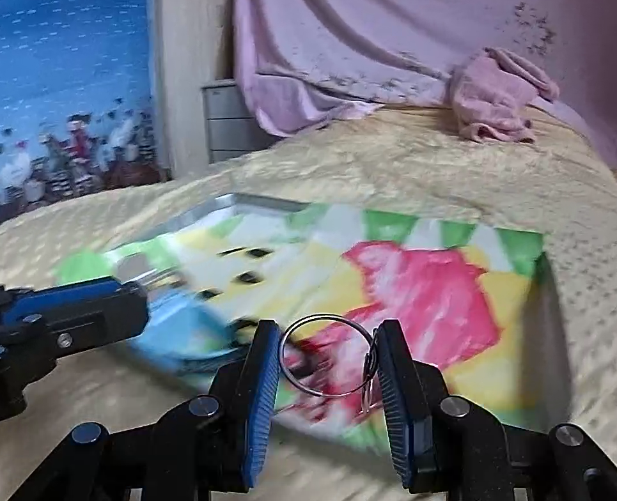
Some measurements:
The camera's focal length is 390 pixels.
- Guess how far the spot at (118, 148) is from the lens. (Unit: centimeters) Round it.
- That's 103 cm.
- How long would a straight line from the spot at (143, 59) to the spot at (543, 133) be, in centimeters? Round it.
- It comes to 120 cm.
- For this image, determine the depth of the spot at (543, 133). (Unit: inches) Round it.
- Close to 35 in.
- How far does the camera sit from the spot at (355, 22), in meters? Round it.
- The depth is 1.30 m.
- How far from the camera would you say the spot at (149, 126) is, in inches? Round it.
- Roughly 46 in.
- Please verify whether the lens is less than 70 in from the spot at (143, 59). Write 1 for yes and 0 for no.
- 1
